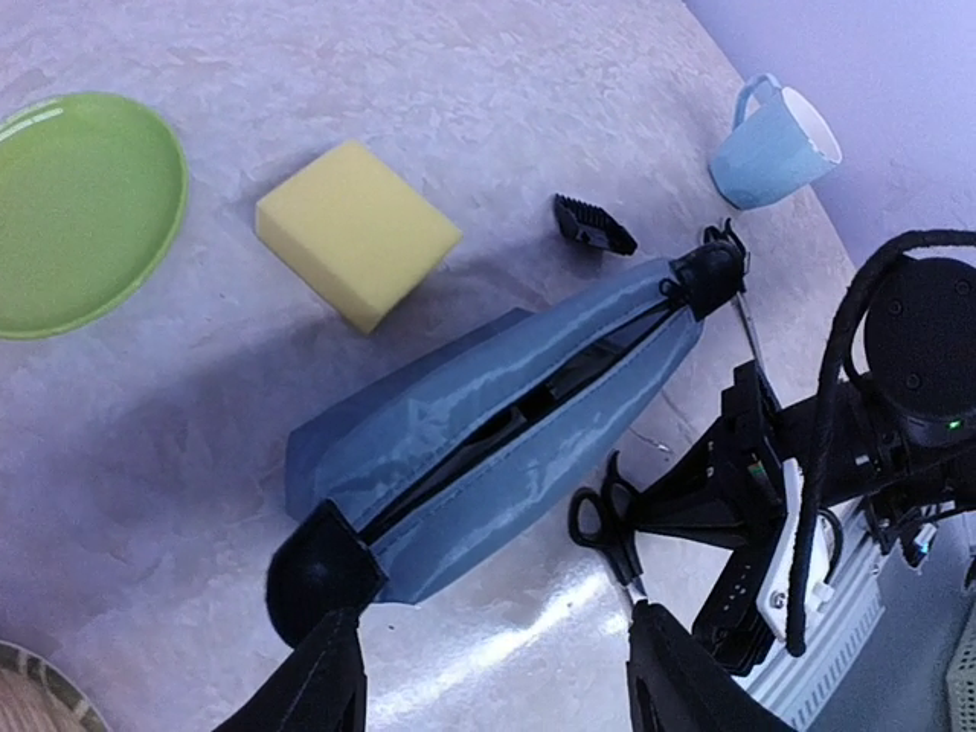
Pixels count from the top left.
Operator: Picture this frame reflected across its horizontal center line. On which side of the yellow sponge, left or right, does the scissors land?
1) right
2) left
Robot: 1) right
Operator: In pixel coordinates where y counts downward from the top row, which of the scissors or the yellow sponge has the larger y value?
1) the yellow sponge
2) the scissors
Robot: 2) the scissors
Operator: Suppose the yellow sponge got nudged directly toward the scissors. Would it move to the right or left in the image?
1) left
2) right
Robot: 2) right
